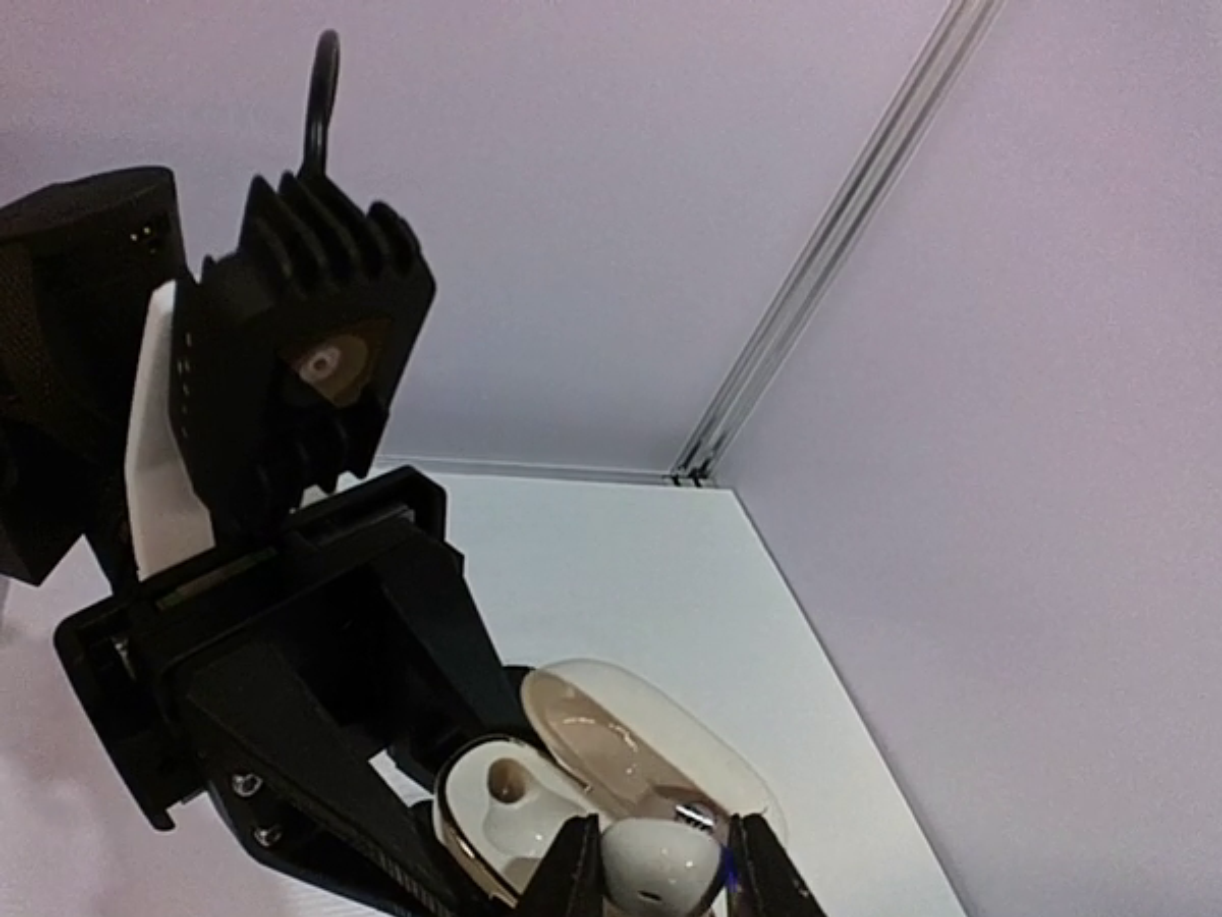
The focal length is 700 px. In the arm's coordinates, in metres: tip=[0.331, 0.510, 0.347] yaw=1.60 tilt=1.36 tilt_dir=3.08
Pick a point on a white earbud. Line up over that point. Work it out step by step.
White earbud: at (662, 867)
Where the gripper would land: (663, 845)
Error right in the image ≈ -0.004 m
Error up in the image ≈ -0.007 m
Image right, in the arm's axes = (cos(yaw), sin(yaw)) = (cos(1.60), sin(1.60)) = (-0.029, 1.000)
Image up, in the arm's axes = (-sin(yaw), cos(yaw)) = (-1.000, -0.029)
Move = error right * image right + error up * image up = -0.004 * (-0.029, 1.000) + (-0.007) * (-1.000, -0.029) = (0.007, -0.004) m
Goal = tip + move = (0.331, 0.510) + (0.007, -0.004) = (0.338, 0.506) m
Distance to move = sqrt(0.007^2 + (-0.004)^2) = 0.008 m
Lined up already (within 0.02 m)? 0.008 < 0.02, so yes
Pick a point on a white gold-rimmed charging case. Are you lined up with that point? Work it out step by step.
White gold-rimmed charging case: at (632, 752)
Where the gripper would land: (663, 845)
Error right in the image ≈ -0.005 m
Error up in the image ≈ 0.016 m
Image right, in the arm's axes = (cos(yaw), sin(yaw)) = (cos(1.60), sin(1.60)) = (-0.029, 1.000)
Image up, in the arm's axes = (-sin(yaw), cos(yaw)) = (-1.000, -0.029)
Move = error right * image right + error up * image up = -0.005 * (-0.029, 1.000) + 0.016 * (-1.000, -0.029) = (-0.016, -0.005) m
Goal = tip + move = (0.331, 0.510) + (-0.016, -0.005) = (0.315, 0.505) m
Distance to move = sqrt((-0.016)^2 + (-0.005)^2) = 0.017 m
Lined up (within 0.02 m)? 0.017 < 0.02, so yes
